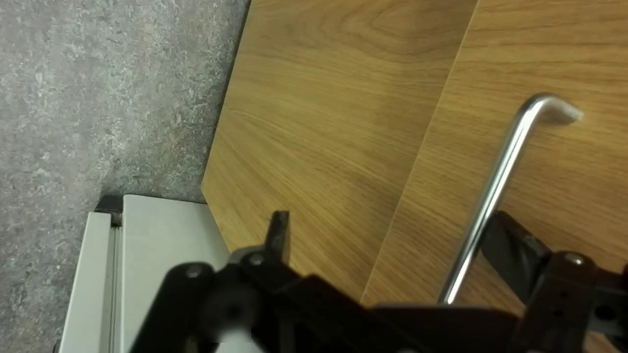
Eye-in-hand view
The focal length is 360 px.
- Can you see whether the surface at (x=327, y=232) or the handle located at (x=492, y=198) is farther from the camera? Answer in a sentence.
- The farther one is the surface at (x=327, y=232).
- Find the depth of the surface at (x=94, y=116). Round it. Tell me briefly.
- 73 cm or so.
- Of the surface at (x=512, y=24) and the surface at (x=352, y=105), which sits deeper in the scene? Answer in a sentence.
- The more distant is the surface at (x=352, y=105).
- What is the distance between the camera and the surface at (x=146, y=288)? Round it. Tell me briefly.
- 52 cm or so.
